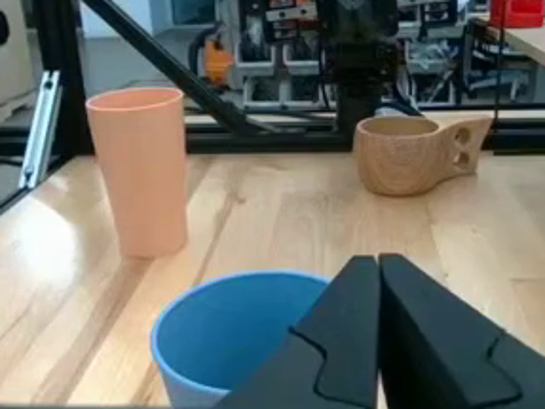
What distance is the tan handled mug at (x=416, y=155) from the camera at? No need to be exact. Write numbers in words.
five hundred ninety-one millimetres
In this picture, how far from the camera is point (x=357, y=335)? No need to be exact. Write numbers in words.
seventy-three millimetres
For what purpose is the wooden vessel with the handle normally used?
It is normally used for drinking beverages.
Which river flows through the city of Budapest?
The Danube.
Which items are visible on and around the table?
Two plain cups, a wooden handled cup, black gripper fingers, and background equipment.
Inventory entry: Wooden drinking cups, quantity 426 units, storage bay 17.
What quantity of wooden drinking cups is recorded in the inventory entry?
The recorded quantity is 426 units.
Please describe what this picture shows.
The picture shows a black gripper near a blue cup on a wooden tabletop, with a peach-coloured tumbler and a wooden handled cup farther back and workshop equipment in the background.
